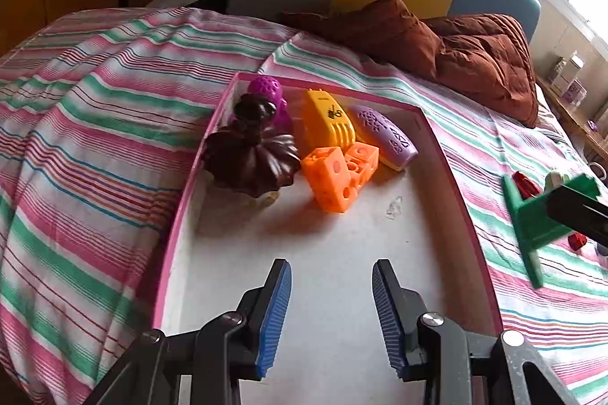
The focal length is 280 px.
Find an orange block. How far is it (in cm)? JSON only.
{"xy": [336, 175], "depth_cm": 17.1}
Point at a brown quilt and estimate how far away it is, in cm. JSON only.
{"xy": [478, 55], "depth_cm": 41.0}
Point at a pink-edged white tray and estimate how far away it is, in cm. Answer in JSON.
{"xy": [331, 401], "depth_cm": 11.6}
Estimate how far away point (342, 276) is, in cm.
16.5
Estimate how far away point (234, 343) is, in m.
0.070
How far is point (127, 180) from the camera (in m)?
0.166
